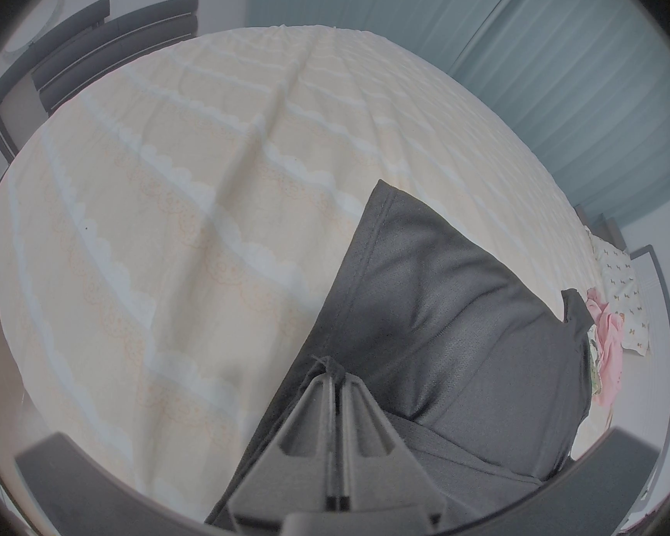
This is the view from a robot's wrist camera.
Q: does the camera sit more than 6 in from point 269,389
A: no
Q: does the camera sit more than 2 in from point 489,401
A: yes
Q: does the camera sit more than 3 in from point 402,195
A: yes
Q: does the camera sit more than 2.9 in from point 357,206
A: yes
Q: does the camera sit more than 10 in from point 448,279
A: no
